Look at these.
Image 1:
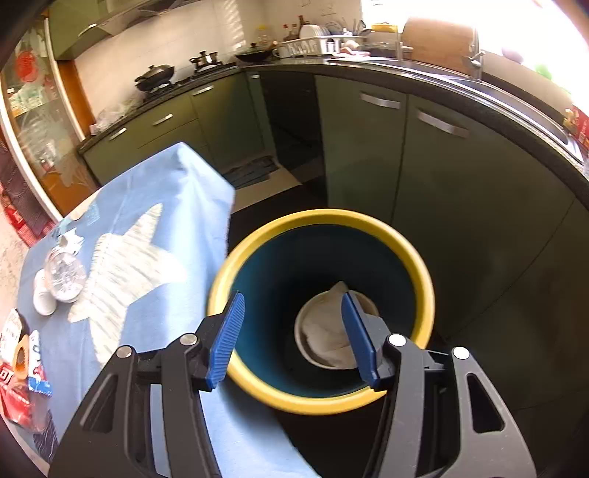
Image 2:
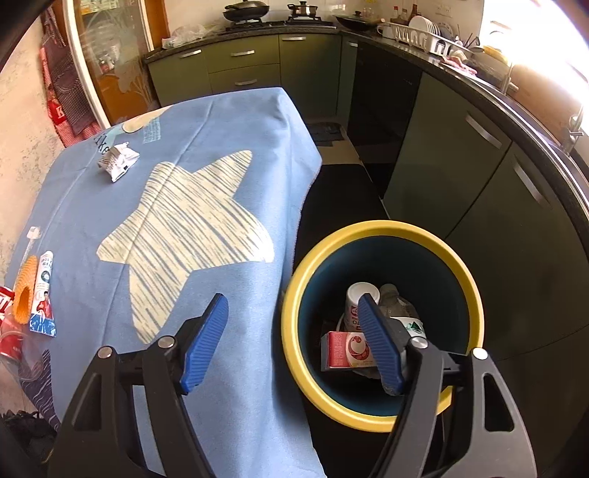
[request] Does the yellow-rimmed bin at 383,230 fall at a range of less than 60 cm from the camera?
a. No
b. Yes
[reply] b
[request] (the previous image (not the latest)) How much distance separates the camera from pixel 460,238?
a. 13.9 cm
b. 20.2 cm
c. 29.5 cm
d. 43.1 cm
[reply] d
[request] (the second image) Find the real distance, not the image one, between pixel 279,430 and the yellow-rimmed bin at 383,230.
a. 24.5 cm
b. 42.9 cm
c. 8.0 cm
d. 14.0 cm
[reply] a
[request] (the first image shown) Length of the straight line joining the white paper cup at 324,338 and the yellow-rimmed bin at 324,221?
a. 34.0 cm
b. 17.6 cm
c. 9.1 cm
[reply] b
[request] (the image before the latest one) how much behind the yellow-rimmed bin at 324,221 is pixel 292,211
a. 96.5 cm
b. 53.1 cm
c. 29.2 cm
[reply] a
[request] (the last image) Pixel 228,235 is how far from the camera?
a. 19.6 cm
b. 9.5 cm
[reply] a
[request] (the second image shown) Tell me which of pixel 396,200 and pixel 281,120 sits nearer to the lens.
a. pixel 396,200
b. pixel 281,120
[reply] b
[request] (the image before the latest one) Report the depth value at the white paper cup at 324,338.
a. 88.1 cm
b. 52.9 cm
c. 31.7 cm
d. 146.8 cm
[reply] c
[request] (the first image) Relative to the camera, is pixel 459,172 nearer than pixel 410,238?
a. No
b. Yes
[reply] b
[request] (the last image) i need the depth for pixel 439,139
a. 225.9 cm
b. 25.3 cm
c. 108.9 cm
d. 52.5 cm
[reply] d
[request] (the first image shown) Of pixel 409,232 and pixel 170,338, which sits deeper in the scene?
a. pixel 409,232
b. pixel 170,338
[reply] a
